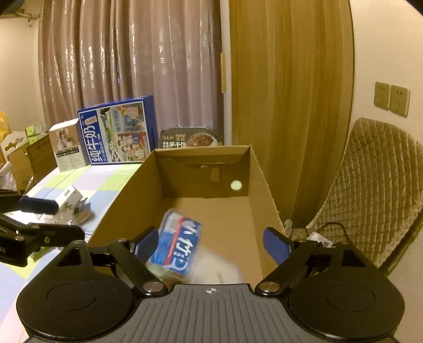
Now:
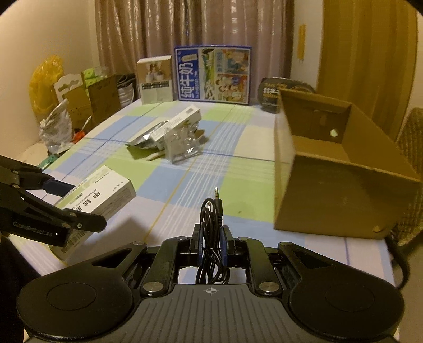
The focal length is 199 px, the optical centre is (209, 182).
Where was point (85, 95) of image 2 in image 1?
[24, 157]
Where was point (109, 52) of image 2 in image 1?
[52, 105]
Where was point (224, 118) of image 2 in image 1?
[120, 185]
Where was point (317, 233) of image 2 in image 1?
hidden
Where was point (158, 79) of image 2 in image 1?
[69, 146]
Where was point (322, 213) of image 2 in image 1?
hidden
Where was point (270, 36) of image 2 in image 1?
[199, 71]
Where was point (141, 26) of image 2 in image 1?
[76, 77]
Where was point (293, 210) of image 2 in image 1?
hidden
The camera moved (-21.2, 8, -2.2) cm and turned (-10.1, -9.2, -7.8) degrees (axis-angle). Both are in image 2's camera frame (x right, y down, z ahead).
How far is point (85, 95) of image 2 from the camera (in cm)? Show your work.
In image 1: (24, 157)
Lens distortion: too large to triangulate
Estimated depth ~ 101.6 cm
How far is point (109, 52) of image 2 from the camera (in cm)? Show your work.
In image 1: (52, 105)
Lens distortion: too large to triangulate
Estimated depth ~ 147.4 cm
